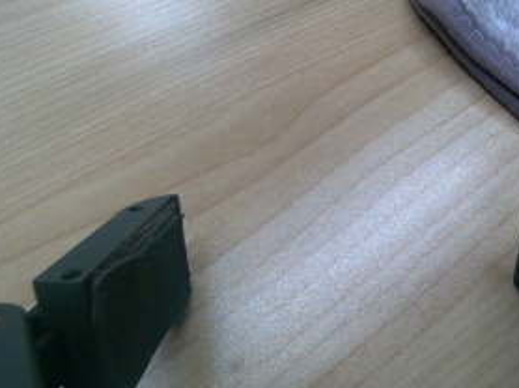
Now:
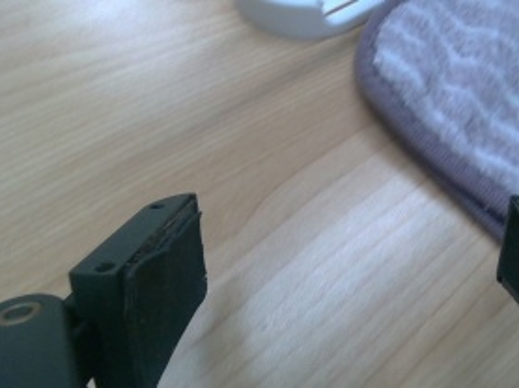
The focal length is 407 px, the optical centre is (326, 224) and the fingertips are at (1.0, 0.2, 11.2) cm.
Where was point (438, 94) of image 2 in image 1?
[500, 3]
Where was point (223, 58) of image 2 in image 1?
out of view
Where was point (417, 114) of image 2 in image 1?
[478, 20]
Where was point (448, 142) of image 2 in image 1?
[514, 51]
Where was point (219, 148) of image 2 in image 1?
[257, 55]
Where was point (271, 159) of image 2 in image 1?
[315, 67]
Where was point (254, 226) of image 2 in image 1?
[295, 133]
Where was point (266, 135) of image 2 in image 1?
[309, 43]
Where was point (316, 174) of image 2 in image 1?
[364, 84]
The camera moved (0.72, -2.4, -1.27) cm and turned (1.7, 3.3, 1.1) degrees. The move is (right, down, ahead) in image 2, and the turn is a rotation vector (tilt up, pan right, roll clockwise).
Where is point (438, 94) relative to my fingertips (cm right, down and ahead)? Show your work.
In image 1: (500, 3)
Lens distortion: small
With the camera's turn undone = (500, 3) rotated by (-1.7, -3.3, -1.1) degrees = (467, 20)
Shift in y = 20 - 94 = -74 px
Pixels from centre = 20 - 224 = -204 px
Depth = (focal length * move down - pixels from centre * move ahead) / shift = (407 * (-2.4) - (-204) * (-1.27)) / (-74) = (-976.8 - 259.08) / (-74) = -1235.88 / (-74) = 16.7 cm
Right of the camera = (x - centre x) * depth / focal length = (438 - 326) * 16.7 / 407 = 4.6 cm
Down from the camera = (y - centre y) * depth / focal length = (94 - 224) * 16.7 / 407 = -5.3 cm
Offset = (right, down, depth) - fingertips = (4.6, -5.3, 16.7) - (1.0, 0.2, 11.2) = (3.6, -5.5, 5.5) cm
Between the fingers? no
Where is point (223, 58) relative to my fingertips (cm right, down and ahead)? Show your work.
In image 1: out of view, so can't triangulate
Depth by eye ≈ 17.0 cm
Right of the camera = (x - centre x) * depth / focal length = (223 - 326) * 17.0 / 407 = -4.3 cm
Down from the camera = (y - centre y) * depth / focal length = (58 - 224) * 17.0 / 407 = -6.9 cm
Offset = (right, down, depth) - fingertips = (-4.3, -6.9, 17.0) - (1.0, 0.2, 11.2) = (-5.3, -7.1, 5.8) cm
Between the fingers? no
